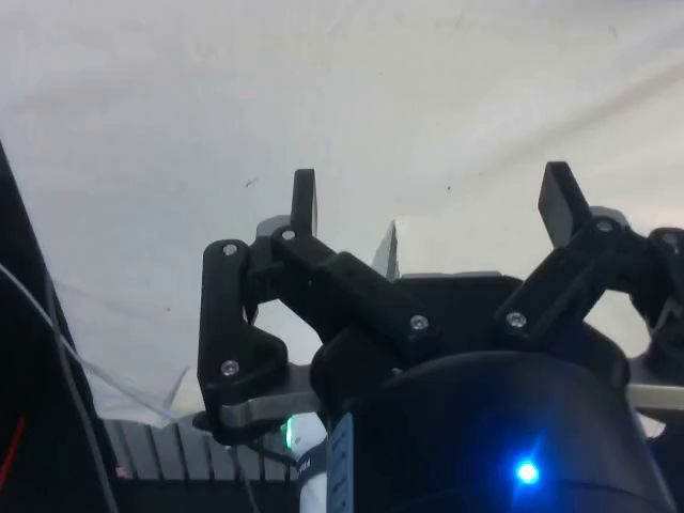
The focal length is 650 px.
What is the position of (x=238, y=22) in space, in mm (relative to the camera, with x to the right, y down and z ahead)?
(-86, -201, 537)

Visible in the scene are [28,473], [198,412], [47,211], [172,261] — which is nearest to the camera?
[47,211]

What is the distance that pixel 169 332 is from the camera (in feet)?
2.646

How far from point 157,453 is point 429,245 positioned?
581mm

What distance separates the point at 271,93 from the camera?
22.87 inches

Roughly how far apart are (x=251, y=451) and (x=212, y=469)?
3.29 inches

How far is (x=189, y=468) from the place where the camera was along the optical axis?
3.427ft

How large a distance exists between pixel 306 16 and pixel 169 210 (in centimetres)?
25.1

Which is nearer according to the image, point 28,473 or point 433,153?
point 433,153

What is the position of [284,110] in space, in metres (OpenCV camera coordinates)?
(-0.054, -0.144, 0.593)

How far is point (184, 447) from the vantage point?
1.003 meters

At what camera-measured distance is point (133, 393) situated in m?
0.893

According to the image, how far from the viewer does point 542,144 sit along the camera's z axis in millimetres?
617

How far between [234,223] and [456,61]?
27.9 cm

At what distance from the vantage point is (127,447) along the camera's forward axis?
3.285 ft

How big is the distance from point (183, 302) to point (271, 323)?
108 mm

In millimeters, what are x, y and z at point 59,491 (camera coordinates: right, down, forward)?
(-491, 384, 1129)

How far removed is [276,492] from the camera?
3.557ft

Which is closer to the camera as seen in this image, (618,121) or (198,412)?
(618,121)

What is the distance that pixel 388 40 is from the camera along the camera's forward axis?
0.547 meters

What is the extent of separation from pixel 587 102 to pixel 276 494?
2.609 ft

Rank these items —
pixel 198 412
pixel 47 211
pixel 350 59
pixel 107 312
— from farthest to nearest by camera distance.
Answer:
pixel 198 412 → pixel 107 312 → pixel 47 211 → pixel 350 59

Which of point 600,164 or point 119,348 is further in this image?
point 119,348
